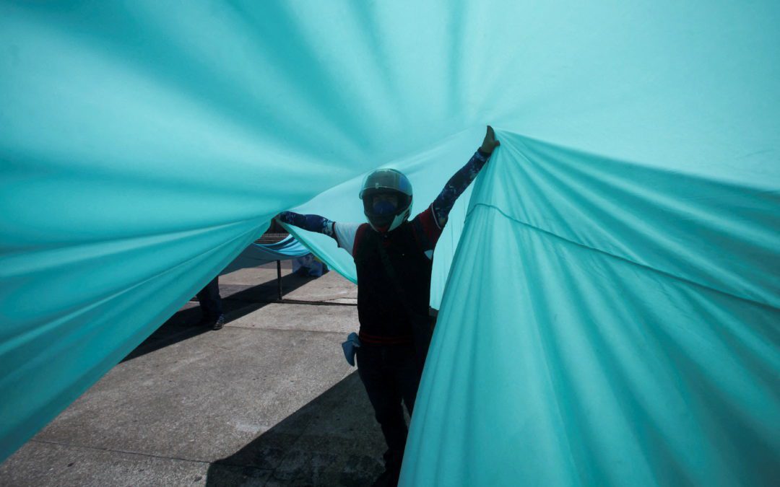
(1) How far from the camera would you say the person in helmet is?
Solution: 2.20 m
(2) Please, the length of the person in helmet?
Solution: 1.73 m
